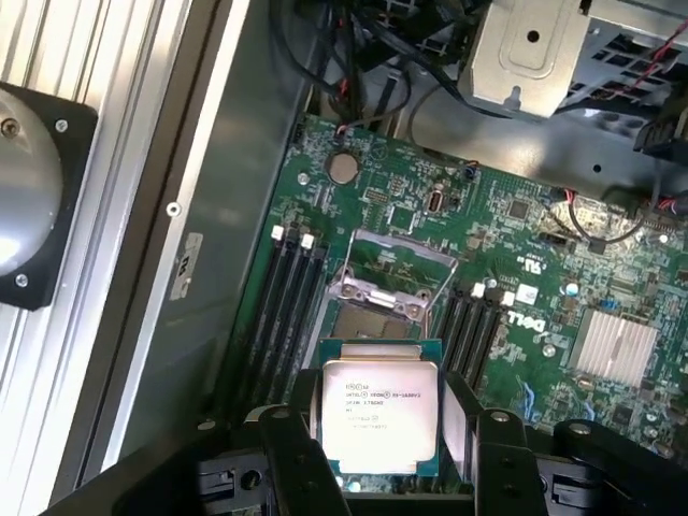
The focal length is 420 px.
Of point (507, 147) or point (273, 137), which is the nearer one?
point (273, 137)

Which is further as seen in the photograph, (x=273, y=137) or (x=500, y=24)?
(x=273, y=137)

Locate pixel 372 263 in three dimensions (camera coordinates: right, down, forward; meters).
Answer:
(0.020, 0.001, 0.289)

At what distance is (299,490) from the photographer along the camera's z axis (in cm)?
7.4

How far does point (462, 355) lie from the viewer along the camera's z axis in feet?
0.934

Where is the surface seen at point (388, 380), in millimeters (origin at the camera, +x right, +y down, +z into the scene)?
(15, 39, 141)

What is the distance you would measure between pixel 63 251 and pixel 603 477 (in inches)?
13.88

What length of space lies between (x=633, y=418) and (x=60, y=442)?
422 mm

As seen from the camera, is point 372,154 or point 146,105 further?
point 146,105

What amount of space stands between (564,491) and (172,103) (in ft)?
0.509

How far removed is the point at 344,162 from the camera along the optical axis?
0.283 m

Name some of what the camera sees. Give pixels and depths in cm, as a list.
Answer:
- cpu cover (384, 296): 27.8 cm

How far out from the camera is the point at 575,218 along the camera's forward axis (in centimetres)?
27.1

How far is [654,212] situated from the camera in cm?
27.6

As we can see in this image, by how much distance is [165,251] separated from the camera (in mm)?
141

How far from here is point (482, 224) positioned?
11.25 inches

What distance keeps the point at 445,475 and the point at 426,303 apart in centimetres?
12.2

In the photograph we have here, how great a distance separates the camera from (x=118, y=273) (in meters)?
0.140
